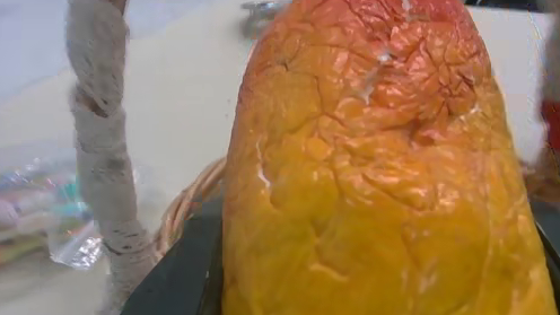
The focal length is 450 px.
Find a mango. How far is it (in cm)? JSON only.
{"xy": [390, 221], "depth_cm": 5.6}
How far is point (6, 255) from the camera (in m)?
0.338
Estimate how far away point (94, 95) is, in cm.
13.9
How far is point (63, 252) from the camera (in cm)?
32.0
